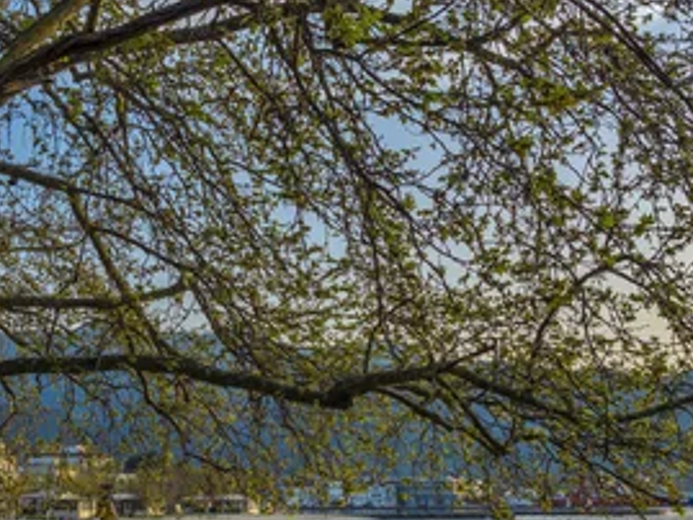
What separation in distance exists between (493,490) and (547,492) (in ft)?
2.45

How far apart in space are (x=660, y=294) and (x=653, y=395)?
939 mm

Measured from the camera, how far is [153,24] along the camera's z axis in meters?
5.53

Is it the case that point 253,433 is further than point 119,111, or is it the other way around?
point 253,433

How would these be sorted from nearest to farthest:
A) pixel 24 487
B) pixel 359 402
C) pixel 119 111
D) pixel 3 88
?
pixel 3 88, pixel 119 111, pixel 359 402, pixel 24 487

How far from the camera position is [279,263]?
973 centimetres

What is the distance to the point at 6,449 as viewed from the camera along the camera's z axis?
13537 millimetres

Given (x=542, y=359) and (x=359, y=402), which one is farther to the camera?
(x=359, y=402)

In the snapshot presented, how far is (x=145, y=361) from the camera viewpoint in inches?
428

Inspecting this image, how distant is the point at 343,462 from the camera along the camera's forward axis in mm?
10789

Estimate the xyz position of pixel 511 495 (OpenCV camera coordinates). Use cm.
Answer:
(134, 191, 889)

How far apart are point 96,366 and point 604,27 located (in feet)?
21.5

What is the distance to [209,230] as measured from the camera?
9817 millimetres

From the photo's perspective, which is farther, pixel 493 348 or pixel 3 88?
pixel 493 348

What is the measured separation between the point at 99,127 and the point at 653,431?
479 centimetres

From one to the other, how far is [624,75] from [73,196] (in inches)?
293

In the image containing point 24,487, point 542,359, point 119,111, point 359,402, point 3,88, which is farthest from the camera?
point 24,487

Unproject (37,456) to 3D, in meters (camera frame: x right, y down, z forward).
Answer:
(-3.90, 2.49, 13.60)

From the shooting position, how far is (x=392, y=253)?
26.3ft

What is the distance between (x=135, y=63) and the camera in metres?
9.11

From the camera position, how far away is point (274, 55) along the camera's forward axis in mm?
8514

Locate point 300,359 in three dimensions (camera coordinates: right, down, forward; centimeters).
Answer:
(-43, 92, 1007)

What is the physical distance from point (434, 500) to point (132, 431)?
13.2 feet
